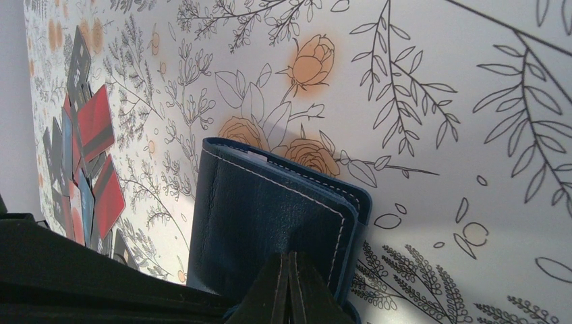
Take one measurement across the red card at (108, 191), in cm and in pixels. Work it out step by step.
Actual size ≈ 7.1 cm
Edges: (107, 156), (110, 228)
Apparent size = √((110 − 107)² + (228 − 156)²) = 72 px
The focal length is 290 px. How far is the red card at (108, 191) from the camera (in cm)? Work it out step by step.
Distance from the camera = focal length × actual size / apparent size = 290 × 7.1 / 72 = 28.6 cm
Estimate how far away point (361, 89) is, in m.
0.092
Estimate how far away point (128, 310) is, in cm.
8.2
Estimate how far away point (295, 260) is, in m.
0.084
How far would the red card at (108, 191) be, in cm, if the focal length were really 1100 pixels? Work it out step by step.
Distance from the camera = focal length × actual size / apparent size = 1100 × 7.1 / 72 = 108.5 cm
